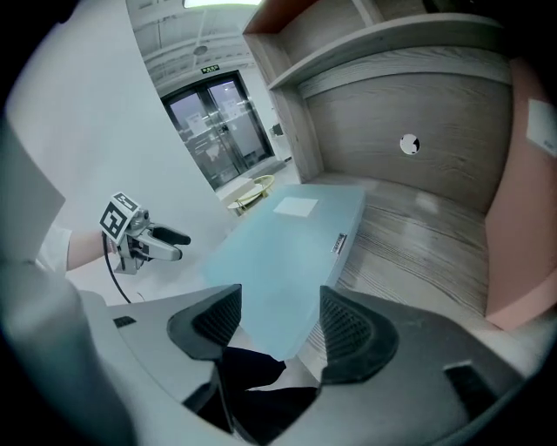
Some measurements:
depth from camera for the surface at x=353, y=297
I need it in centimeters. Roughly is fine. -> Roughly 7 centimeters from the viewpoint.
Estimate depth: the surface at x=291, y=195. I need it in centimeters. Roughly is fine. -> It's roughly 33 centimeters from the lens.
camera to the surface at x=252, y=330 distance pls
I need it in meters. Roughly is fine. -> 0.14 meters, roughly.
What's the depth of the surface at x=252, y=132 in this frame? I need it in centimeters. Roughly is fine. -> 323 centimeters.
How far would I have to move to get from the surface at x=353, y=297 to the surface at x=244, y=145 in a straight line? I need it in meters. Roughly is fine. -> Around 3.99 meters.
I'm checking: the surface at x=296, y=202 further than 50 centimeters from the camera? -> no
